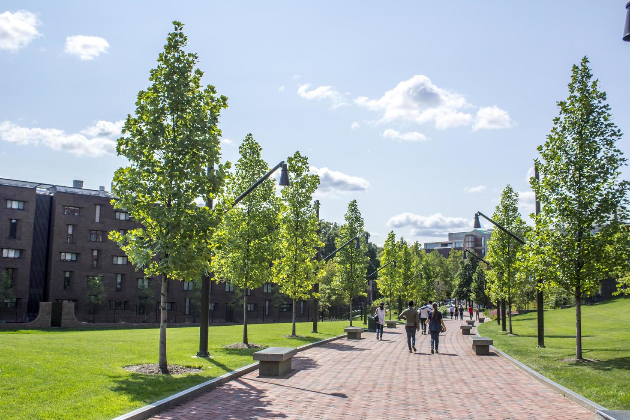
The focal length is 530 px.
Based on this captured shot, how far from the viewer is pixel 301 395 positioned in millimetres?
10516

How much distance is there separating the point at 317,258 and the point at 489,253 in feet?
73.3

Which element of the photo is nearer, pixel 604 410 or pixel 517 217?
pixel 604 410

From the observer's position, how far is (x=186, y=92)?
42.0 feet

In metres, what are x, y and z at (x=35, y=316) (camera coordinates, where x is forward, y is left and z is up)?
(49.19, 25.79, -9.82)

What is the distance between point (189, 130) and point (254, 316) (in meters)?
56.6

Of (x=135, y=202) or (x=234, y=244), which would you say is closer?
(x=135, y=202)

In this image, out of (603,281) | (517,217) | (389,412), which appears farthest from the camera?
(603,281)

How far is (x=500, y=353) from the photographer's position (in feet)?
63.6

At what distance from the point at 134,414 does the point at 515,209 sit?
28818mm

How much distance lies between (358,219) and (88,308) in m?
28.8

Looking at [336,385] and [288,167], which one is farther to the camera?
[288,167]

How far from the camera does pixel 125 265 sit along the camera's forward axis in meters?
55.9

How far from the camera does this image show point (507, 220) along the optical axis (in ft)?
105

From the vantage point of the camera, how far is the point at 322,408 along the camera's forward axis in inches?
364

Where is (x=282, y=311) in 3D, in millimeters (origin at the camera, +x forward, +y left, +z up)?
(71188, 4376, -13585)

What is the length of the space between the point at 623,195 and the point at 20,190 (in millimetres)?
49385

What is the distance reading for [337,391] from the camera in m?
11.0

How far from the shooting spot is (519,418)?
867cm

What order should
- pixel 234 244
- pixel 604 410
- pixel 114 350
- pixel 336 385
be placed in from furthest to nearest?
pixel 234 244 → pixel 114 350 → pixel 336 385 → pixel 604 410

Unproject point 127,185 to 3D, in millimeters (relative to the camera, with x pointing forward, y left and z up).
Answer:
(11961, 4214, 543)

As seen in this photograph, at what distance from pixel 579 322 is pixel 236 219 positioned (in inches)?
482

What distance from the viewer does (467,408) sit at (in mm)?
9547
